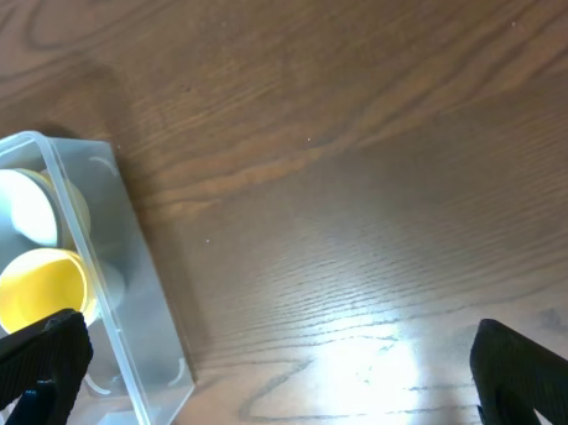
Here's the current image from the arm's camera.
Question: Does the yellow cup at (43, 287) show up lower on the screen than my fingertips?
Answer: No.

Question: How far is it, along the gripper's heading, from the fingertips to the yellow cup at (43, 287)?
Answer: Roughly 22.6 centimetres ahead of the tips.

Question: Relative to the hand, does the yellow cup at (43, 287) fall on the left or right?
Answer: From what I can see, left.

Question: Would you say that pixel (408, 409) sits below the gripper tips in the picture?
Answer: Yes.

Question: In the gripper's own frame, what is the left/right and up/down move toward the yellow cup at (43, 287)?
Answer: You'd move 21.3 centimetres to the left and 15.2 centimetres down.

